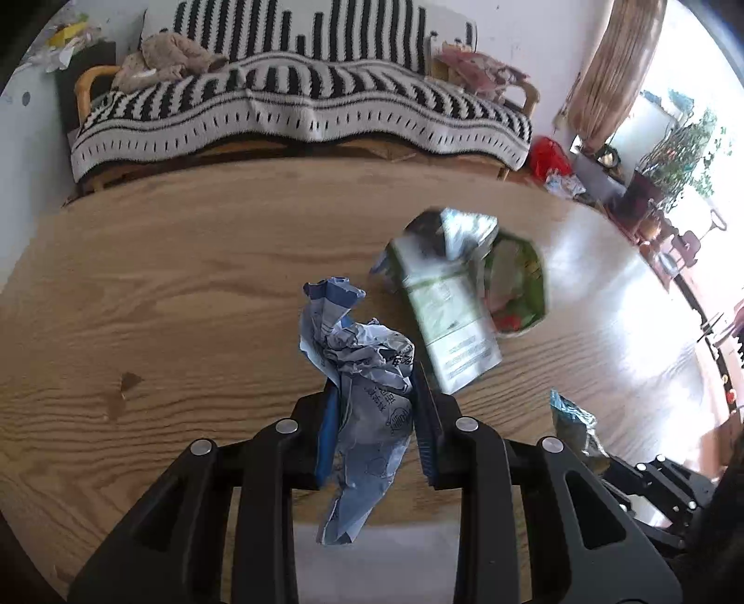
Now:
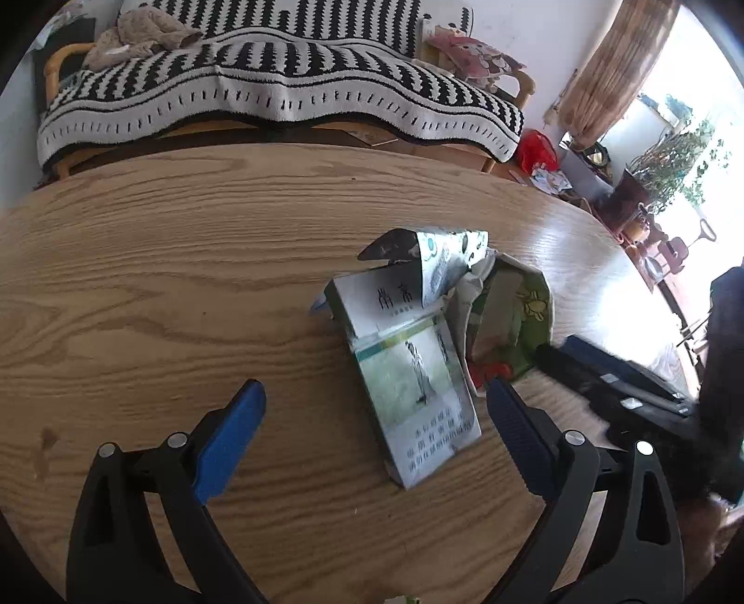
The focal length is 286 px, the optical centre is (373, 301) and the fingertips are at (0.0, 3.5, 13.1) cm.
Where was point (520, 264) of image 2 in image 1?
[517, 235]
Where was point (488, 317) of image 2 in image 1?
[498, 276]
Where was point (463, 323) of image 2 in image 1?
[479, 276]
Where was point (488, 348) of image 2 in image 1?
[502, 304]
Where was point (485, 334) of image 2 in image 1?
[498, 291]
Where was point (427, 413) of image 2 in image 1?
[458, 336]
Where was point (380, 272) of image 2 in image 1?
[419, 237]
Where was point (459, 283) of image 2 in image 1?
[473, 252]
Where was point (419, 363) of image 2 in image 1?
[450, 299]
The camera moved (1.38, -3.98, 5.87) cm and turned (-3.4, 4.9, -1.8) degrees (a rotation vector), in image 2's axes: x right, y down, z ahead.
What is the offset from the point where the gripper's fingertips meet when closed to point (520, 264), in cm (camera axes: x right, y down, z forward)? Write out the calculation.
Same point in image 1: (517, 235)
Lens distortion: too large to triangulate
Depth by eye ≈ 13.7 cm
Right of the camera ≈ 7.9 cm
Down from the camera ≈ -2.0 cm
Offset = (right, down, depth) - fingertips = (7.9, -2.0, 13.7) - (0.0, 3.5, 13.1) = (7.9, -5.5, 0.6) cm
Is that point where the fingertips would close? no
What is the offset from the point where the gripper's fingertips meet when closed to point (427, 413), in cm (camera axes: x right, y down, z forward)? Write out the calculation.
Same point in image 1: (458, 336)
Lens distortion: too large to triangulate
Depth by eye ≈ 12.6 cm
Right of the camera ≈ 2.5 cm
Down from the camera ≈ 5.3 cm
Offset = (right, down, depth) - fingertips = (2.5, 5.3, 12.6) - (0.0, 3.5, 13.1) = (2.5, 1.8, -0.5) cm
Is that point where the fingertips would close? maybe
